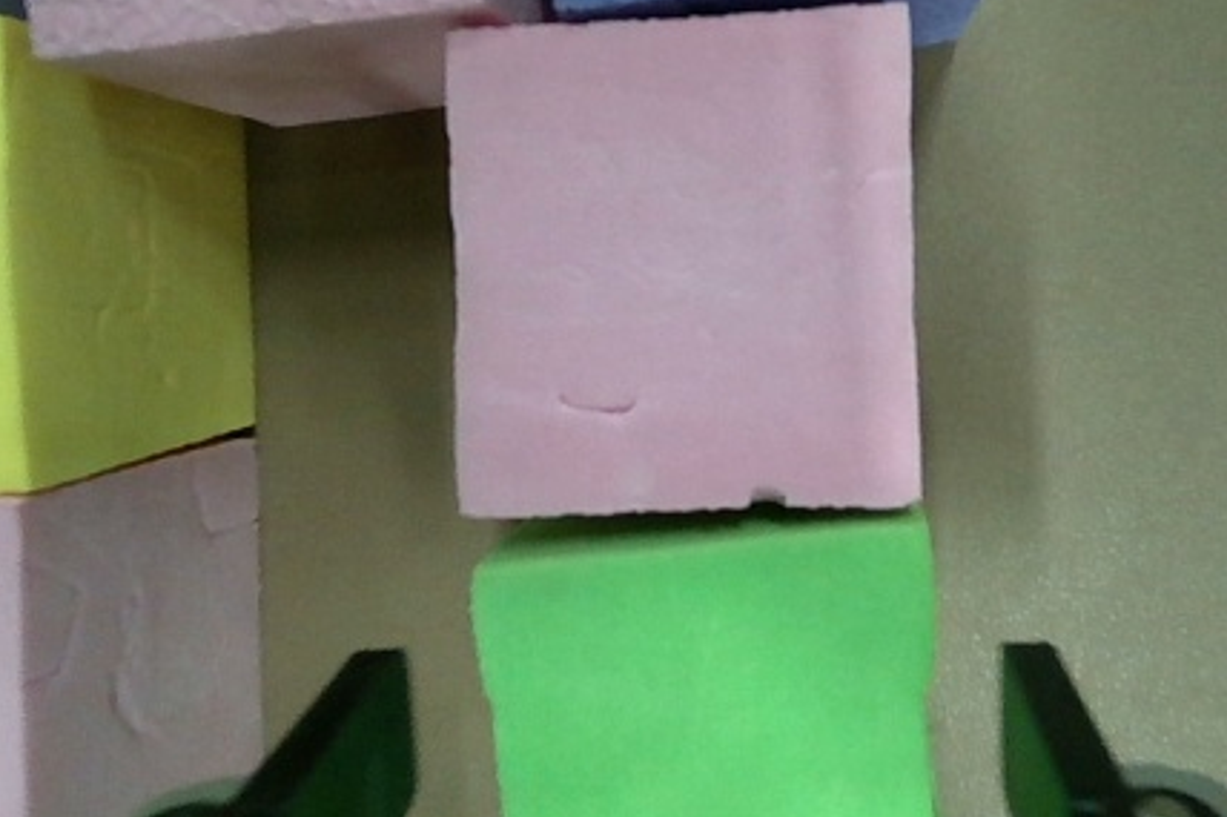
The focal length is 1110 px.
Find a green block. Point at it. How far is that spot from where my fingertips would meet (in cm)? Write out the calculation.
Where the fingertips would meet: at (707, 674), depth ≈ 16.4 cm
Green block: at (709, 729), depth ≈ 13.9 cm
Forward = object depth - fingertip depth = 13.9 - 16.4 = -2.5 cm
Right of the fingertips ≈ 0.2 cm
Down from the fingertips ≈ -0.2 cm
Straight-line distance = √(forward² + right² + down²) = √((-2.5)² + 0.2² + (-0.2)²) = 2.5 cm
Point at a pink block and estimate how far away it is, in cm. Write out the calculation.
Position in the image: (686, 262)
Edges: (676, 22), (689, 512)
Size in the image = √((689 - 676)² + (512 - 22)²) = 490 px
True size ≈ 6.2 cm
Depth = focal length × true size / size in the image = 1110 × 6.2 / 490 = 14.0 cm
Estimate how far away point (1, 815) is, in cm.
14.4
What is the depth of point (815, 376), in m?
0.14
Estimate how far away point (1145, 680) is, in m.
0.20
